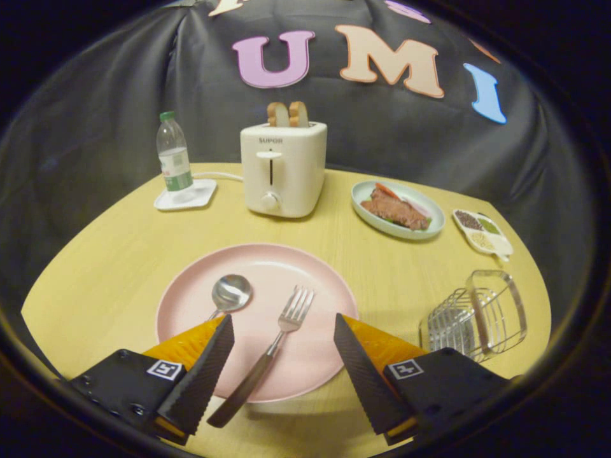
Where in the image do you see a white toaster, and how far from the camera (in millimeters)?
(282, 166), 304 millimeters

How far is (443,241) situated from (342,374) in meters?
0.328

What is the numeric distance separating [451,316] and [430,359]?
16.9 centimetres

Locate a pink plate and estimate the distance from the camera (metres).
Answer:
(318,287), 0.239 metres

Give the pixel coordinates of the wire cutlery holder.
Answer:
(477,316)

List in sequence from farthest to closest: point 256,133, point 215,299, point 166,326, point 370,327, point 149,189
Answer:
1. point 149,189
2. point 256,133
3. point 215,299
4. point 166,326
5. point 370,327

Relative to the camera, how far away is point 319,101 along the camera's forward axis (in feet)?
1.821

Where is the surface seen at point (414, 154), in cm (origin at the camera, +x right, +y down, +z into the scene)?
(37.2, -29.0, 59.9)

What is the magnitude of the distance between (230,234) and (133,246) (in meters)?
0.195

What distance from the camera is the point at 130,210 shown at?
1.258 feet

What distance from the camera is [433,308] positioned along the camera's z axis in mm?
223

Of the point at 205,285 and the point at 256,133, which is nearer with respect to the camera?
the point at 205,285

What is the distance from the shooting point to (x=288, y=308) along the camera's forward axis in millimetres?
214

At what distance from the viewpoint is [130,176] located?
61.8 centimetres

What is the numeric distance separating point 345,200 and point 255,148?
0.234 metres

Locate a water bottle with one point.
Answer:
(174, 153)

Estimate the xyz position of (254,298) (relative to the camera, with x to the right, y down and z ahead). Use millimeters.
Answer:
(-58, 92, 222)

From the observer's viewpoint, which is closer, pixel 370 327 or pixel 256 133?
pixel 370 327

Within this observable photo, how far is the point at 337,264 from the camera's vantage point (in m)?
0.287

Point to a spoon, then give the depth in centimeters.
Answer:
[232, 292], 21.4 centimeters

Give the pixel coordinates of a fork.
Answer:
[275, 347]

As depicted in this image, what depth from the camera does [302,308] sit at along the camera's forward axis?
0.705ft

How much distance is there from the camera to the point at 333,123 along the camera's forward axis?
0.601 meters
